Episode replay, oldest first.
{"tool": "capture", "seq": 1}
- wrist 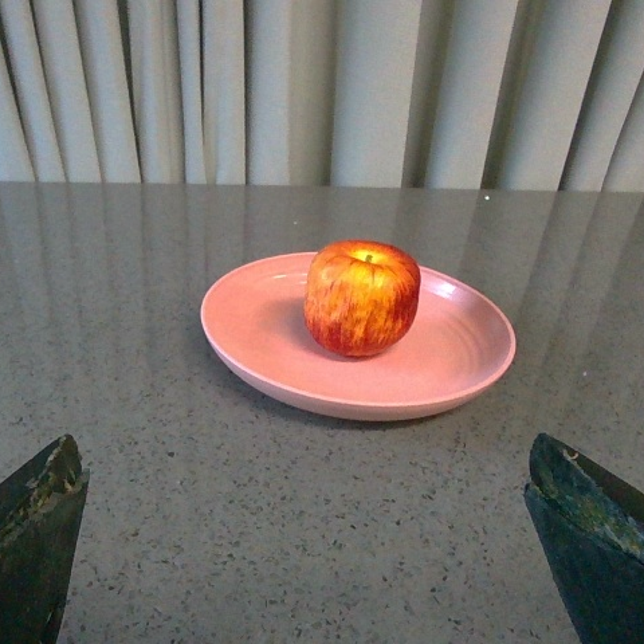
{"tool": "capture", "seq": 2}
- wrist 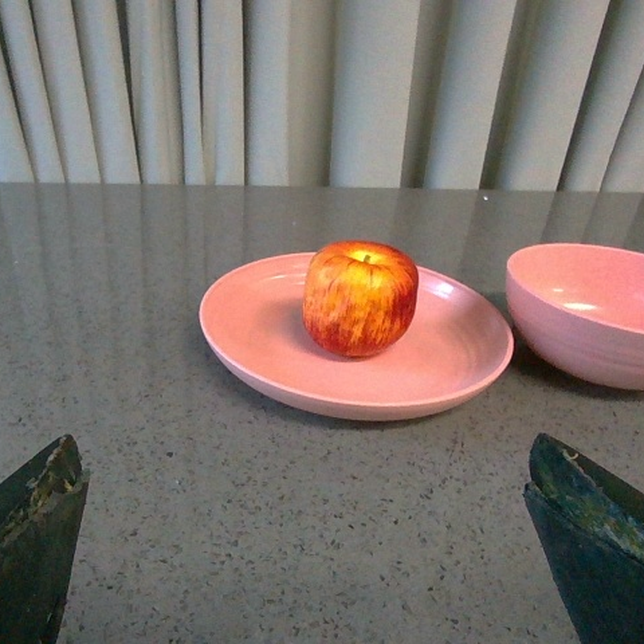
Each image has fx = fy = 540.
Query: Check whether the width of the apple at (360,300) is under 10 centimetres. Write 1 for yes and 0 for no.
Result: 1
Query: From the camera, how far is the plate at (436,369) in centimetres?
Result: 32.7 centimetres.
